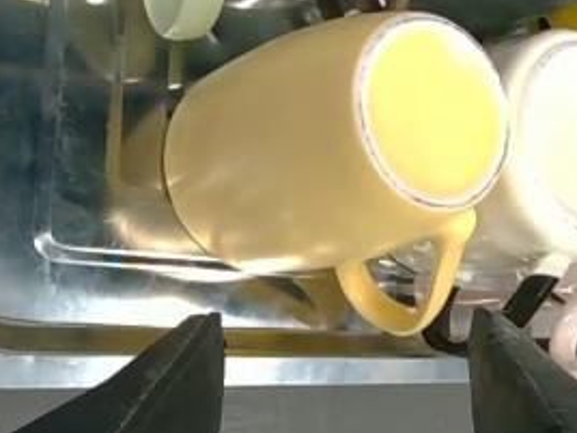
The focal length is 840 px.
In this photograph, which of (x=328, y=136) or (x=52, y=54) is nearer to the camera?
(x=328, y=136)

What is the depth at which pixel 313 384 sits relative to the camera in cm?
31.6

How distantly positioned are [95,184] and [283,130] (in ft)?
0.269

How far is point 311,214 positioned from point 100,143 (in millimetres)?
89

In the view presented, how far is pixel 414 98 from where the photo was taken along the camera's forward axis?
23.1cm

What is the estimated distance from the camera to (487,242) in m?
0.296

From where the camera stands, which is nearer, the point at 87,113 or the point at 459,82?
the point at 459,82

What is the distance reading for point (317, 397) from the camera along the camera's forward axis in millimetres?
324

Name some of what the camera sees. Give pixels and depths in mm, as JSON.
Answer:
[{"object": "cream-white mug", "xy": [575, 149], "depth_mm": 287}]

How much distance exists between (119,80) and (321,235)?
0.324ft

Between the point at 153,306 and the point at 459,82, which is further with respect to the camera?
the point at 153,306

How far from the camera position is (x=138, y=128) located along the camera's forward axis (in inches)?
11.82

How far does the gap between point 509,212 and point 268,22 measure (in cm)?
12.3

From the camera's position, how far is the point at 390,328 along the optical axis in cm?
31.3

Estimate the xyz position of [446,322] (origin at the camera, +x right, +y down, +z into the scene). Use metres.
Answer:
(0.064, 0.043, 0.337)

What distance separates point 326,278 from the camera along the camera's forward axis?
0.333 m

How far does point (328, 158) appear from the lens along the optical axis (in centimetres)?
22.9

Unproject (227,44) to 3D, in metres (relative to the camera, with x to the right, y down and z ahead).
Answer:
(-0.023, -0.065, 0.321)
